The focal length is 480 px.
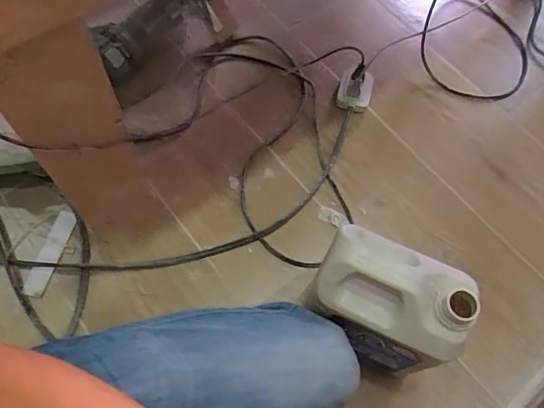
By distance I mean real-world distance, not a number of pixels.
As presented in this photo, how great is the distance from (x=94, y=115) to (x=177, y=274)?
0.31m

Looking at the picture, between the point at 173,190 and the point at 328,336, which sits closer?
the point at 328,336

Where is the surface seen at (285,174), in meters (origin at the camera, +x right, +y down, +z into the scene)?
(0.024, -0.052, 0.832)

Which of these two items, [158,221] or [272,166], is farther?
[272,166]

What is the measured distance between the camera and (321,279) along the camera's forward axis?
52.8cm

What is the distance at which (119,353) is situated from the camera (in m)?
0.41

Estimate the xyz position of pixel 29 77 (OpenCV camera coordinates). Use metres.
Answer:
(-0.215, -0.113, 0.423)

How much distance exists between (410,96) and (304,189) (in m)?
0.30

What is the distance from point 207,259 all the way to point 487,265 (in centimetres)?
45.3

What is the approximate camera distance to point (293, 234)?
776 millimetres

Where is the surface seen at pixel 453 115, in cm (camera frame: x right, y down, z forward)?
(35.4, -17.3, 92.9)

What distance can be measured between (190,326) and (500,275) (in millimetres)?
534

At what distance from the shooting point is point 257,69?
3.077ft

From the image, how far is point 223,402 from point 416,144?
2.038 feet

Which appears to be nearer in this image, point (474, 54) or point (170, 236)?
point (170, 236)

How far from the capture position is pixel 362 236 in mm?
556

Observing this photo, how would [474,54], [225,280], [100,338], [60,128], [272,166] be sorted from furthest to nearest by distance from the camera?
[474,54], [272,166], [225,280], [60,128], [100,338]

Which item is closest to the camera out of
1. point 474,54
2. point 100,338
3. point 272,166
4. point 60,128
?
point 100,338

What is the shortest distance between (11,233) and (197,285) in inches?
12.13

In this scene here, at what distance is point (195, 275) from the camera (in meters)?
0.74

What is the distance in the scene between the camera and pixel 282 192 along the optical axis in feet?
2.67

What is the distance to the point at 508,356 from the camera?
71.7 cm

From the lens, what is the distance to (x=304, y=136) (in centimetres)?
86.2
